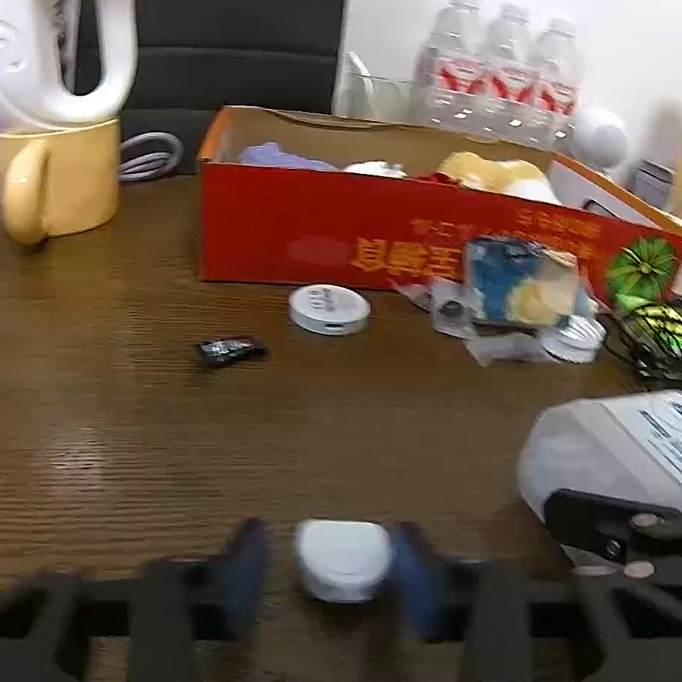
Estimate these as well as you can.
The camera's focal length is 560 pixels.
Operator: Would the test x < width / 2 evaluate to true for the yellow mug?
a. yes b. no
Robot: a
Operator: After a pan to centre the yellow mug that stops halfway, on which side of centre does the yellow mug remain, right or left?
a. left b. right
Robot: a
